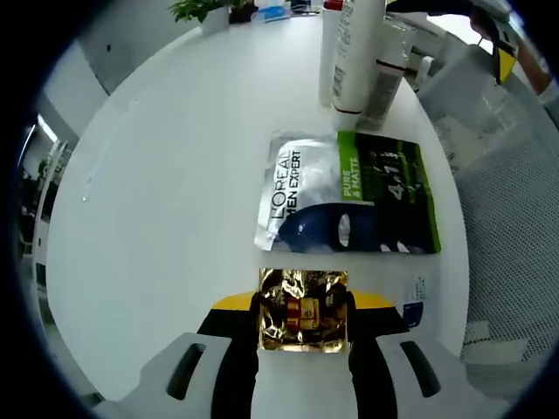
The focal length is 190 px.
**Question:** Compute the norm of the vector from the surface at (x=341, y=95) to the surface at (x=244, y=112). (Unit: metres)
**Answer:** About 0.119 m

**Question:** I'd like the distance from the camera to the crinkly gold packet near (x=302, y=310). (Unit: metres)
**Answer:** About 0.114 m

**Question:** Depth estimate for the flat sachet near (x=349, y=194), please. (Unit: metres)
**Answer:** About 0.143 m

**Question:** From where this photo was taken, how far away is the surface at (x=396, y=298)? (Unit: metres)
**Answer:** About 0.118 m

**Question:** Let me know whether the surface at (x=439, y=280) is farther from the camera than 0.2 m.
**Answer:** No

**Question:** Give the depth of the surface at (x=175, y=241) relative to the camera. (Unit: metres)
**Answer:** About 0.138 m

**Question:** So how far away from us is the surface at (x=183, y=145) in this picture? (Unit: metres)
**Answer:** About 0.175 m

**Question:** In this picture, how far from the camera is the surface at (x=244, y=112)? (Unit: metres)
**Answer:** About 0.187 m

